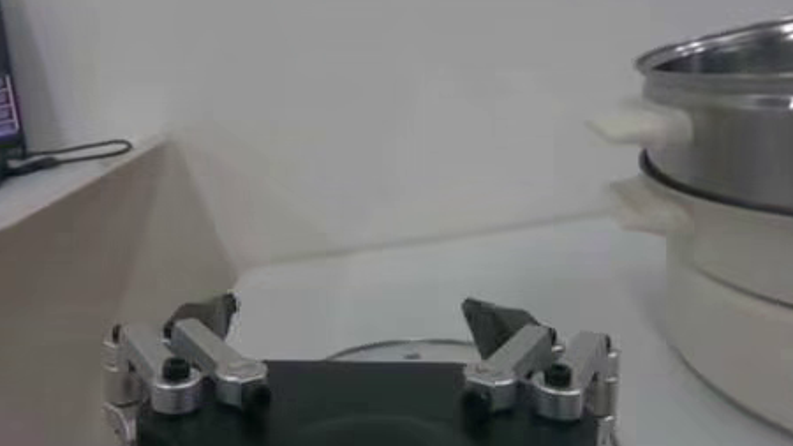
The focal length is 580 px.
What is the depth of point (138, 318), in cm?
83.9
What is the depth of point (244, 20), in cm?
74.1
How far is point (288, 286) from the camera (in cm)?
72.4
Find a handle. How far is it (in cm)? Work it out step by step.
Pixel: (649, 124)
Edge pixels: (587, 122), (691, 122)
Apparent size = 691 - 587 = 104 px
True size: about 6.5 cm
Depth = focal length * true size / apparent size = 580 * 6.5 / 104 = 36.2 cm
